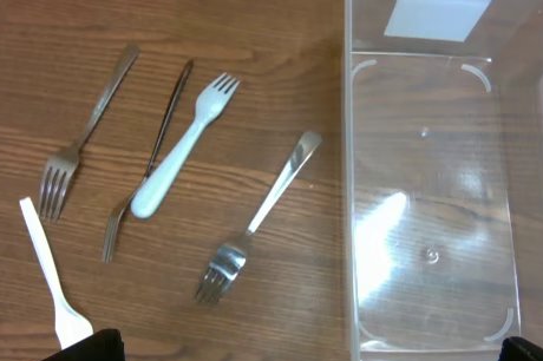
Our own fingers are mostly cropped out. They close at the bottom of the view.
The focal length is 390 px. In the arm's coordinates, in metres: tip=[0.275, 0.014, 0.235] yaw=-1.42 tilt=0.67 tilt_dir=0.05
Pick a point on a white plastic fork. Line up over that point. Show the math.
White plastic fork: pixel (52, 277)
Spot straight below the gripper: (287, 311)
Offset right in the picture ~ -0.198 m
Offset up in the picture ~ 0.025 m
Picture right, in the arm's axes = (cos(yaw), sin(yaw)) = (cos(-1.42), sin(-1.42)) = (0.150, -0.989)
Picture up, in the arm's axes = (-sin(yaw), cos(yaw)) = (0.989, 0.150)
Move = offset right * picture right + offset up * picture up = -0.198 * (0.150, -0.989) + 0.025 * (0.989, 0.150) = (-0.005, 0.200) m
Goal = tip + move = (0.275, 0.014) + (-0.005, 0.200) = (0.270, 0.214) m
Distance to move = sqrt((-0.005)**2 + 0.200**2) = 0.200 m
Already lined up (within 0.02 m)? 0.200 >= 0.02, so no
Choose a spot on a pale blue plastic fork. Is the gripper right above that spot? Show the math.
Pale blue plastic fork: pixel (181, 149)
Spot straight below the gripper: (287, 311)
Offset right in the picture ~ -0.101 m
Offset up in the picture ~ 0.143 m
Picture right, in the arm's axes = (cos(yaw), sin(yaw)) = (cos(-1.42), sin(-1.42)) = (0.150, -0.989)
Picture up, in the arm's axes = (-sin(yaw), cos(yaw)) = (0.989, 0.150)
Move = offset right * picture right + offset up * picture up = -0.101 * (0.150, -0.989) + 0.143 * (0.989, 0.150) = (0.126, 0.121) m
Goal = tip + move = (0.275, 0.014) + (0.126, 0.121) = (0.401, 0.135) m
Distance to move = sqrt(0.126**2 + 0.121**2) = 0.175 m
Lined up (within 0.02 m)? 0.175 >= 0.02, so no
